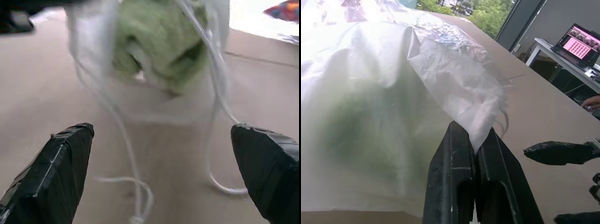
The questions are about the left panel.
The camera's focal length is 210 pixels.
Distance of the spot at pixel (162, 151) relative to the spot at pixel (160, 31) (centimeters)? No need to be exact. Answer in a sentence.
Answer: The vector from the spot at pixel (160, 31) to the spot at pixel (162, 151) has a length of 9cm.
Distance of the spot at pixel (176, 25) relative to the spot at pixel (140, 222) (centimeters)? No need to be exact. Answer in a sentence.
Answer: The vector from the spot at pixel (140, 222) to the spot at pixel (176, 25) has a length of 14cm.
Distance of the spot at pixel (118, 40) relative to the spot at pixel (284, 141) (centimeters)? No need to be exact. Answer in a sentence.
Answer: The vector from the spot at pixel (284, 141) to the spot at pixel (118, 40) has a length of 13cm.
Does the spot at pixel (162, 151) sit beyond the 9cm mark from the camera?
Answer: yes
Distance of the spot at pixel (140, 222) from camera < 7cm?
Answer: no
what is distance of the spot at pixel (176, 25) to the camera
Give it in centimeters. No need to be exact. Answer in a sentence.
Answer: The spot at pixel (176, 25) has a depth from the camera of 16cm.
